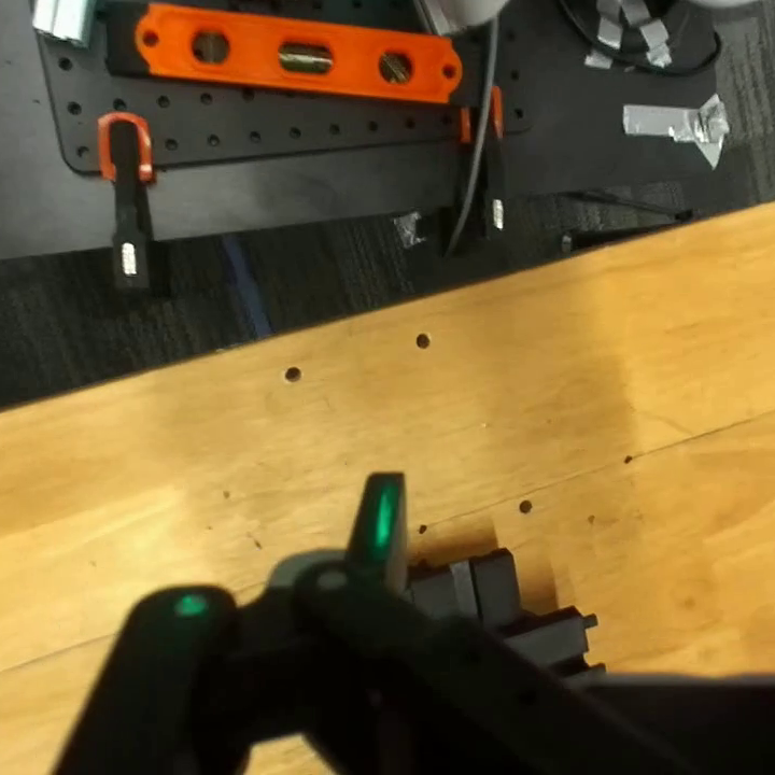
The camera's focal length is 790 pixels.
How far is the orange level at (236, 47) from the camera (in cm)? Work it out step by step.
Actual size ≈ 21.1 cm
Endpoints: (108, 35), (461, 68)
Size in the image = √((461 − 108)² + (68 − 35)²) = 355 px
Distance from the camera = focal length × actual size / size in the image = 790 × 21.1 / 355 = 47.0 cm
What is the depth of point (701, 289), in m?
0.522
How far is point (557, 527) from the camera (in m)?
0.525
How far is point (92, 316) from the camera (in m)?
1.213
